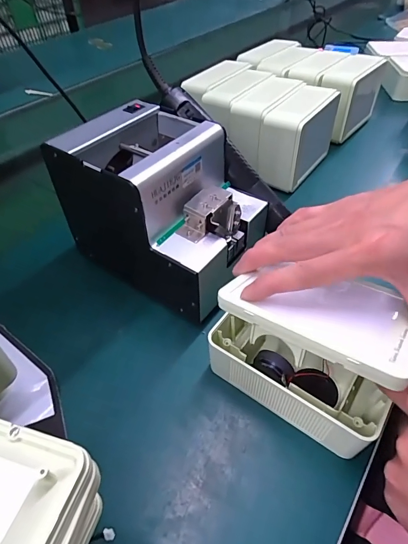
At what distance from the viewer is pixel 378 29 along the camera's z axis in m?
1.069

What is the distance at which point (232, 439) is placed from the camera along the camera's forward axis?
28.5cm

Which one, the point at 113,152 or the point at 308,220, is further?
the point at 113,152

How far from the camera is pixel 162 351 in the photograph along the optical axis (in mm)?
335

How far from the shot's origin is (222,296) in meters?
0.262

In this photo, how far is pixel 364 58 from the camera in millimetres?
591

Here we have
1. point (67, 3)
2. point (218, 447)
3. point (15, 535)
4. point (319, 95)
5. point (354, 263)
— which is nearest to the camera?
point (15, 535)

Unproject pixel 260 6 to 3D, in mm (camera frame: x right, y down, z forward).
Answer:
(228, -1073, 1422)

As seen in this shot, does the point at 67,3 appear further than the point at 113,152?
Yes

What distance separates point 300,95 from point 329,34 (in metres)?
0.660

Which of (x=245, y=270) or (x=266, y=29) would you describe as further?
(x=266, y=29)

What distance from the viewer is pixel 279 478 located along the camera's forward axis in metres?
0.266

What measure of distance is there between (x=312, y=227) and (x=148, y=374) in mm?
193

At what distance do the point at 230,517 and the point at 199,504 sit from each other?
0.077 feet

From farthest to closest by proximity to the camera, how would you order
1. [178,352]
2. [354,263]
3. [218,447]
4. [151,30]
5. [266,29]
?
[151,30]
[266,29]
[178,352]
[218,447]
[354,263]

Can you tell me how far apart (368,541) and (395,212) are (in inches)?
12.23

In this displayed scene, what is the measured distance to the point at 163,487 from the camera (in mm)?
260

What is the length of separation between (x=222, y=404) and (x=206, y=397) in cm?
1.6

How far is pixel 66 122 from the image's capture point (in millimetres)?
862

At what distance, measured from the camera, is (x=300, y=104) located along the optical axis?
0.469 m

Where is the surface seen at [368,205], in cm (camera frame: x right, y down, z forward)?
(11.6, -4.7, 24.8)

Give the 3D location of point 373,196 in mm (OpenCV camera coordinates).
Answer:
(123, -55, 256)

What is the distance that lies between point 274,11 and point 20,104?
109.1 cm
